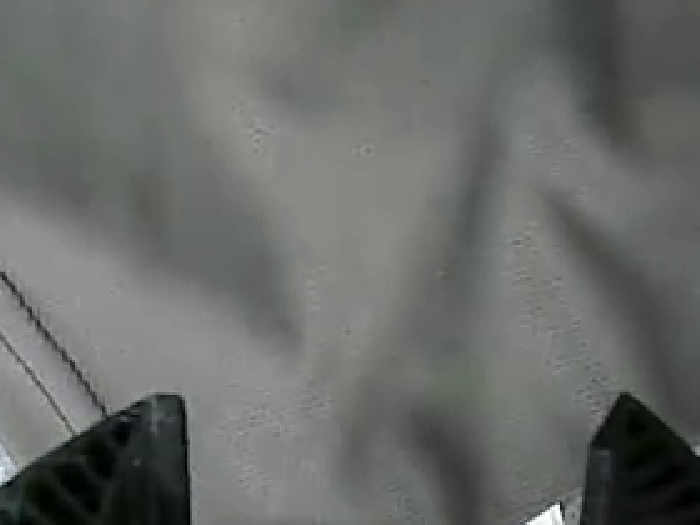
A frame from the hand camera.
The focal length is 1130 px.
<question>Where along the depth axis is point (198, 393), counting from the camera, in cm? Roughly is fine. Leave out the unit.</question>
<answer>20</answer>
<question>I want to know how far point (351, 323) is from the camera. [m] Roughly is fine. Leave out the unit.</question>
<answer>0.19</answer>
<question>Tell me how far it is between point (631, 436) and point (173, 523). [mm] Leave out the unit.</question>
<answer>50</answer>
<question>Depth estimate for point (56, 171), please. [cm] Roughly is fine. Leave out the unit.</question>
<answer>18</answer>
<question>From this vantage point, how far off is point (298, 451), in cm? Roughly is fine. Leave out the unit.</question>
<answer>20</answer>
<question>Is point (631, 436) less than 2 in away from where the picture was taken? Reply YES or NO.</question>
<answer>NO</answer>
